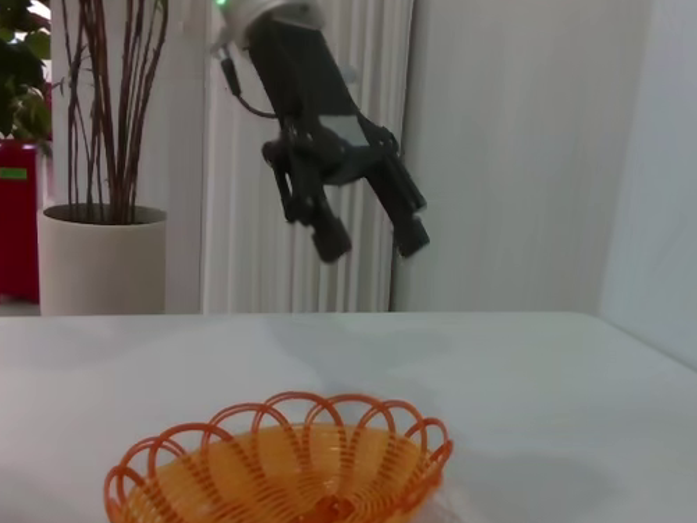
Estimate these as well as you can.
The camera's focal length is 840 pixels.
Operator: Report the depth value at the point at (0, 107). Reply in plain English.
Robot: 4.24 metres.
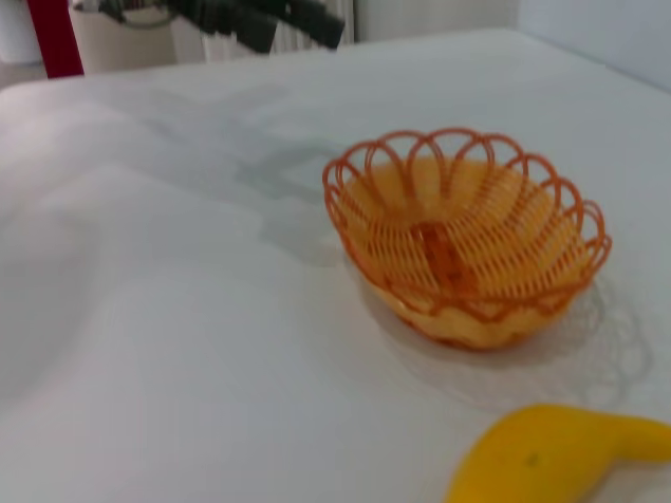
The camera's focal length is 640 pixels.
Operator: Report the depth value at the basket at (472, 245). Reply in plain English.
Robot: 0.35 metres.
